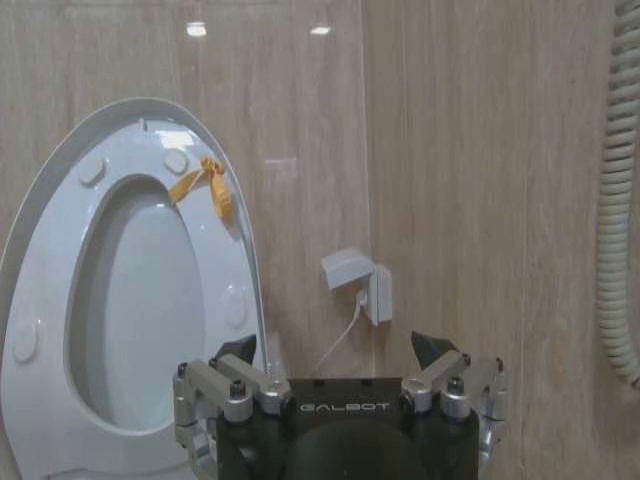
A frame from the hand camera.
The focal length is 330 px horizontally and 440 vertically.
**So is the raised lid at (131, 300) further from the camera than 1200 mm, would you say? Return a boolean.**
false

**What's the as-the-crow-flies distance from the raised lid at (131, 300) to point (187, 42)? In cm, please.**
46.4 cm

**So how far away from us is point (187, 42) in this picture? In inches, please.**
28.5 in

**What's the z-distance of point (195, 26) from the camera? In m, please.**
0.725 m

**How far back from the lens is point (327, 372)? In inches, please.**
31.2 in

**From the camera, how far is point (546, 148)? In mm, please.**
294 mm

